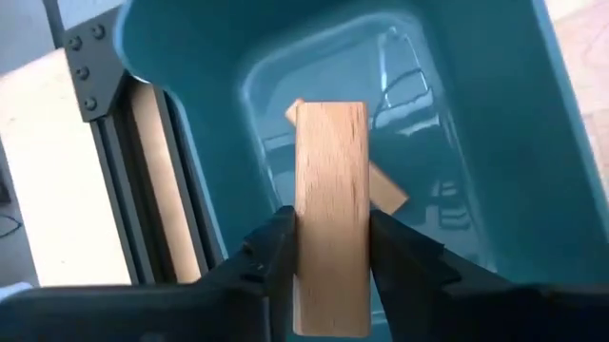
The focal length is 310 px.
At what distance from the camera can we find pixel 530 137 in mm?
118

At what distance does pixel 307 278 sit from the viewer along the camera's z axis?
0.317 feet

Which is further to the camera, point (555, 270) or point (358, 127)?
point (555, 270)

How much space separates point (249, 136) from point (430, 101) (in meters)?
0.111

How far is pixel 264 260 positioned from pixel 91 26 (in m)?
0.219

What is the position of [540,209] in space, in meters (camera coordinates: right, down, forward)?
(0.097, 0.015, 0.128)

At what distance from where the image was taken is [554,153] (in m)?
0.108

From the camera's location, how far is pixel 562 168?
0.349 feet

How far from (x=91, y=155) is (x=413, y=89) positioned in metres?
0.229

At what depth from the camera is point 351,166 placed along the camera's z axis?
9.8 centimetres

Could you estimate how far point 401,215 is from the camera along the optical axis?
0.182 metres

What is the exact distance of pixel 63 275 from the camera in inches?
9.62

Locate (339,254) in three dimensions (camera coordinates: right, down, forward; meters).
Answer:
(0.010, 0.025, 0.097)

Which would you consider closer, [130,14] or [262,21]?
[130,14]

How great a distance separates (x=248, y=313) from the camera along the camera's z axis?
5.5 cm

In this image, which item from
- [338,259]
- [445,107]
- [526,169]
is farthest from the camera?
[445,107]

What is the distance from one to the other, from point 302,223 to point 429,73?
4.97 inches
